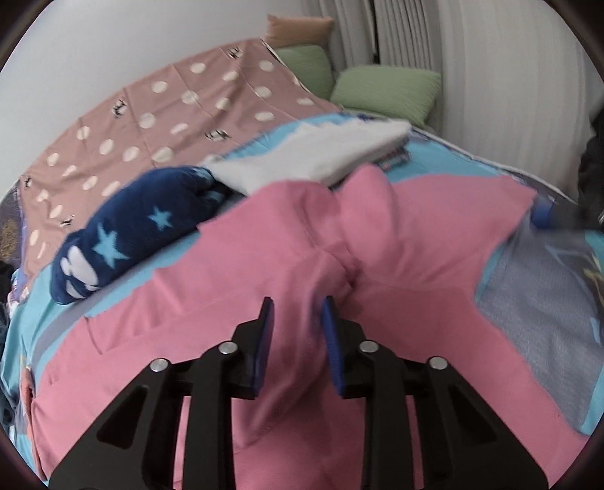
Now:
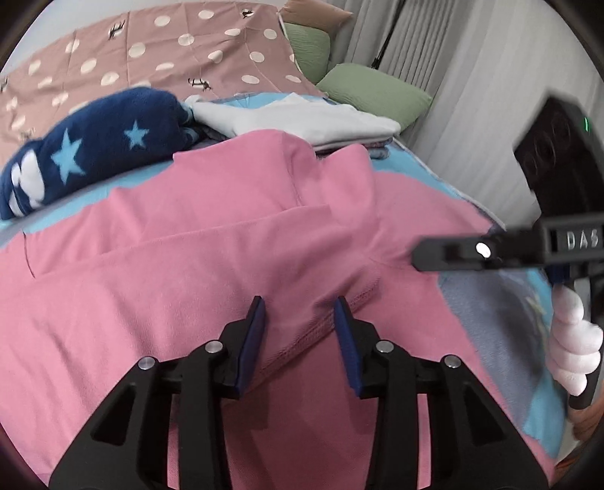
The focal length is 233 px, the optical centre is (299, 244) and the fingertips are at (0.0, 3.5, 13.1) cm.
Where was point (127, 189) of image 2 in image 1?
[165, 268]
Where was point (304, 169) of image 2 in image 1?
[319, 207]
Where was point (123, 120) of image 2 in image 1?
[145, 207]
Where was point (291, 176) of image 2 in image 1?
[304, 222]
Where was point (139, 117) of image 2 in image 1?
[157, 202]
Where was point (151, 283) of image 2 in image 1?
[193, 346]
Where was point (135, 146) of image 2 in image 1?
[164, 227]
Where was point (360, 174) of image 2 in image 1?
[375, 198]
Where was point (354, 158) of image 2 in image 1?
[366, 181]
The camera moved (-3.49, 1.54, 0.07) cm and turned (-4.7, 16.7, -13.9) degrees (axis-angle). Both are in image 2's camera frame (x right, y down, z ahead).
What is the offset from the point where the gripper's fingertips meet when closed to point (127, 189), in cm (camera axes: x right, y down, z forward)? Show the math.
Match in image 1: (165, 268)
Lens distortion: too large to triangulate
Depth by eye ≈ 14.7 cm
Right of the camera ≈ -14.0 cm
Down from the camera ≈ -4.5 cm
From the fingertips = (right, down, depth) − fingertips = (-14.0, -4.5, 14.7) − (0.0, 3.5, 13.1) = (-14.0, -8.0, 1.6) cm
Between the fingers? no
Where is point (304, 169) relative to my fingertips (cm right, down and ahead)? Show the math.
Match in image 1: (319, 207)
Lens distortion: small
With the camera's turn undone = (319, 207) rotated by (4.7, -16.7, 13.9) degrees = (262, 184)
Disparity in x = 262 − 304 = -42 px
Pixels from centre = 262 − 299 = -37 px
Depth = (focal length × move right − pixels from centre × move ahead) / disparity = (233 × (-3.49) − (-37) × 0.07) / (-42) = (-813.17 − (-2.59)) / (-42) = -810.58 / (-42) = 19.3 cm
Right of the camera ≈ 0.4 cm
Down from the camera ≈ -6.5 cm
From the fingertips = (right, down, depth) − fingertips = (0.4, -6.5, 19.3) − (0.0, 3.5, 13.1) = (0.4, -10.0, 6.2) cm
Between the fingers? no
